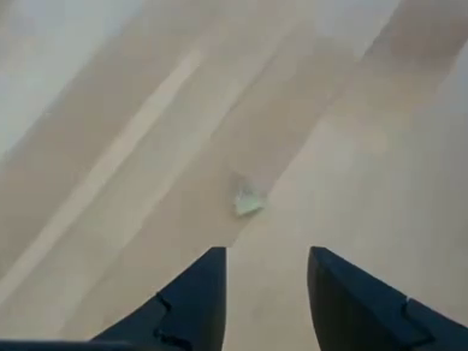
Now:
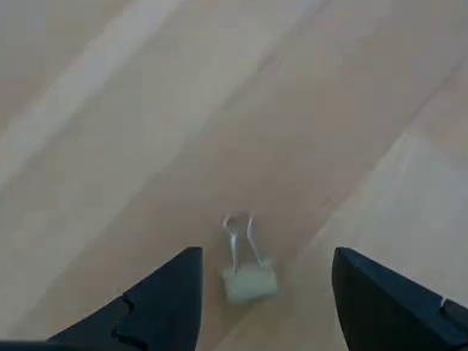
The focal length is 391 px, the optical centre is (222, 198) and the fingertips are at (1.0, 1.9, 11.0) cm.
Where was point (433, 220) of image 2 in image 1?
[333, 172]
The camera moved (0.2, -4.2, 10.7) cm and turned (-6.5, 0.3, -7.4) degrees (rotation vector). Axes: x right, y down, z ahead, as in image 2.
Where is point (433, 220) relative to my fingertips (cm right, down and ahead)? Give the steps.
Same point in image 1: (333, 172)
Lens distortion: small
With the camera's turn undone = (333, 172) rotated by (6.5, -0.3, 7.4) degrees = (337, 142)
Disparity in x = 337 − 433 = -96 px
Pixels from centre = 337 − 222 = 115 px
Depth = (focal length × move right − pixels from centre × move ahead) ÷ disparity = (391 × 0.2 − 115 × 10.7) ÷ (-96) = (78.2 − 1230.5) ÷ (-96) = -1152.3 ÷ (-96) = 12.0 cm
Right of the camera = (x − centre x) × depth ÷ focal length = (433 − 222) × 12.0 ÷ 391 = 6.5 cm
Down from the camera = (y − centre y) × depth ÷ focal length = (220 − 198) × 12.0 ÷ 391 = 0.7 cm
Offset = (right, down, depth) − fingertips = (6.5, 0.7, 12.0) − (1.0, 1.9, 11.0) = (5.5, -1.2, 1.0) cm
Would closing now pinch that exact spot? no
